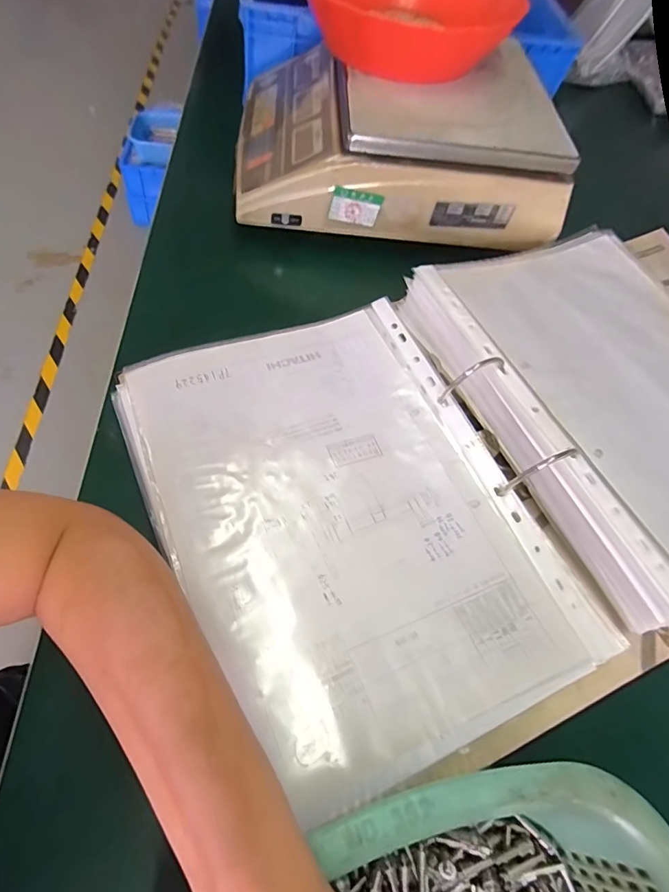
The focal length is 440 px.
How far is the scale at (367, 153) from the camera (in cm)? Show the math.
Endpoints: (235, 153), (578, 153)
Actual size ≈ 38.0 cm
Apparent size = 578 - 235 = 343 px
Depth = focal length * actual size / apparent size = 440 * 38.0 / 343 = 48.7 cm
